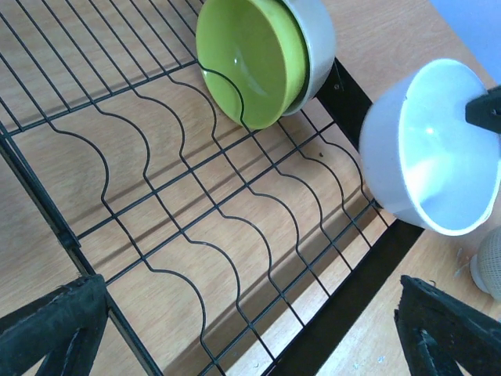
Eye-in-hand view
Find the gripper-frame vertical offset from the pointing axis to the yellow-green bowl at (249, 39). 0.070 m up
Do I correct left or right to get aligned with the white bowl at (430, 164)? right
how far away is the white bowl at (430, 164) from the camera in this shot 0.242 m
what's the side-to-side gap from the fingers to the yellow-green bowl at (249, 39) 0.003 m left
How far in front of the tool tip does the yellow-green bowl at (249, 39) sit along the tool axis, ignoring sideways offset? 0.245 m
